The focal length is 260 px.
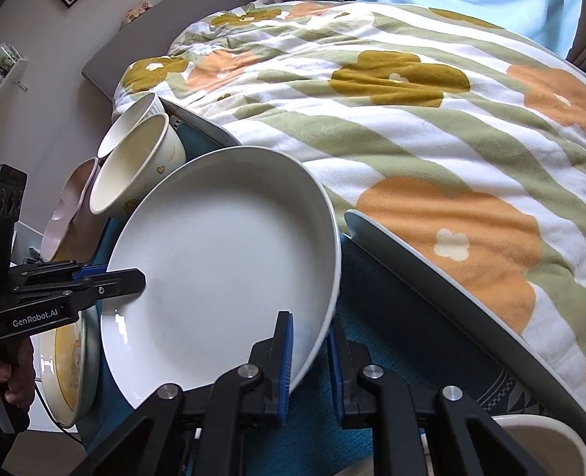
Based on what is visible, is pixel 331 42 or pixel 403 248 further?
pixel 331 42

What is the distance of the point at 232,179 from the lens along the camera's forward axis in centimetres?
17.2

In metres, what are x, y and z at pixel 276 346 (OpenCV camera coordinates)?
(-0.007, 0.040, 0.091)

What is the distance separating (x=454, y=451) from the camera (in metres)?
0.039

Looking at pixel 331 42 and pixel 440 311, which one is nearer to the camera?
pixel 440 311

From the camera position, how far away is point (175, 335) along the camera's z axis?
147 mm

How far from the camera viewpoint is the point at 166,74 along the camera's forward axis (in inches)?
28.37

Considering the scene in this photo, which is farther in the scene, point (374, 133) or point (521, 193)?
point (374, 133)

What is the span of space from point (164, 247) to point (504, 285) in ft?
1.150

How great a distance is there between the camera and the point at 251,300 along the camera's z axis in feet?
0.464

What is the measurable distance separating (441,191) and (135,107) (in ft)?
1.460

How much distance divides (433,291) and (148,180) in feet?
0.673

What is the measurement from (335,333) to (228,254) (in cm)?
9.0

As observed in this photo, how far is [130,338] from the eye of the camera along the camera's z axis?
0.476ft

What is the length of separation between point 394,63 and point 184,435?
64.3 cm

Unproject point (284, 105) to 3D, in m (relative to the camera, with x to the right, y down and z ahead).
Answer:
(-0.021, -0.288, 0.519)

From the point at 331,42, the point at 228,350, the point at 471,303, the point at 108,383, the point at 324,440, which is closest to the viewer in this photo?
the point at 471,303

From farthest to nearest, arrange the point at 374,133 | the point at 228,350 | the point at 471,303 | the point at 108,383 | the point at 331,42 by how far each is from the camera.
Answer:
the point at 331,42 → the point at 374,133 → the point at 108,383 → the point at 228,350 → the point at 471,303

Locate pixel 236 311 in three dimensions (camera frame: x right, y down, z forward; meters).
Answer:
(-0.032, 0.041, 0.142)

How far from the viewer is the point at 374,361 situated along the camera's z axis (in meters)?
0.112

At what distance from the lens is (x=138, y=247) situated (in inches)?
6.97

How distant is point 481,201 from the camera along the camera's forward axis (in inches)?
11.10

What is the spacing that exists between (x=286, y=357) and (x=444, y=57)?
2.151 feet
